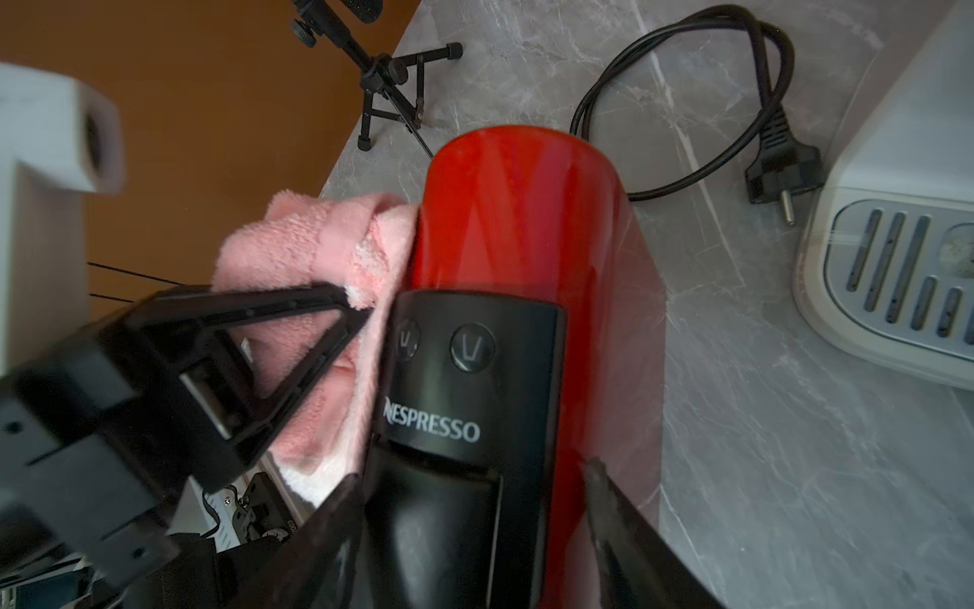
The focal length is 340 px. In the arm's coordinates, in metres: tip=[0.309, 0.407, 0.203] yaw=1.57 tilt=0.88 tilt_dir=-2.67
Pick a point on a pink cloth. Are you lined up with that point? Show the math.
Pink cloth: pixel (340, 242)
Spot straight below the gripper: (478, 492)
Error right in the image ~ -0.054 m
Error up in the image ~ 0.077 m
Image right, in the arm's axes = (cos(yaw), sin(yaw)) = (cos(1.57), sin(1.57)) = (0.001, 1.000)
Image up, in the arm's axes = (-sin(yaw), cos(yaw)) = (-1.000, 0.001)
Move = error right * image right + error up * image up = -0.054 * (0.001, 1.000) + 0.077 * (-1.000, 0.001) = (-0.077, -0.054) m
Target = tip + move = (0.309, 0.407) + (-0.077, -0.054) = (0.232, 0.353) m
Length of the move = sqrt((-0.077)**2 + (-0.054)**2) = 0.094 m
Lined up (within 0.02 m)? 0.094 >= 0.02, so no
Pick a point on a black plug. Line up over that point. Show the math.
Black plug: pixel (786, 172)
Spot straight below the gripper: (478, 492)
Error right in the image ~ 0.132 m
Error up in the image ~ 0.153 m
Image right, in the arm's axes = (cos(yaw), sin(yaw)) = (cos(1.57), sin(1.57)) = (0.001, 1.000)
Image up, in the arm's axes = (-sin(yaw), cos(yaw)) = (-1.000, 0.001)
Move = error right * image right + error up * image up = 0.132 * (0.001, 1.000) + 0.153 * (-1.000, 0.001) = (-0.153, 0.132) m
Target = tip + move = (0.309, 0.407) + (-0.153, 0.132) = (0.156, 0.539) m
Length of the move = sqrt((-0.153)**2 + 0.132**2) = 0.202 m
Lined up to begin with (within 0.02 m)? 0.202 >= 0.02, so no
